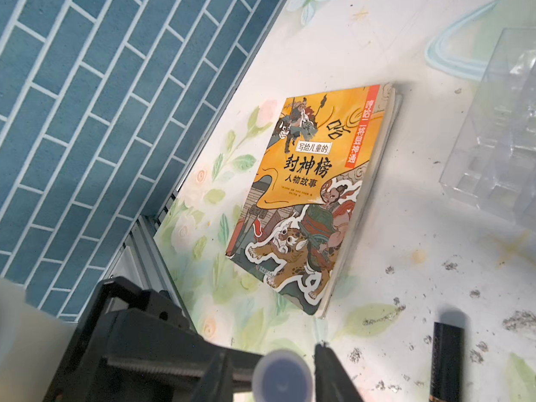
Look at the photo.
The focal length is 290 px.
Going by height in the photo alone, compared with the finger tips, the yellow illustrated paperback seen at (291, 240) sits higher.
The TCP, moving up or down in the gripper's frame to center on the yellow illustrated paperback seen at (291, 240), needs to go 10 cm down.
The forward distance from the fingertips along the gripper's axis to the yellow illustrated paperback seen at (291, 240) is 21 cm.
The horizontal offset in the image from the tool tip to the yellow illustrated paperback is 3 cm to the right.
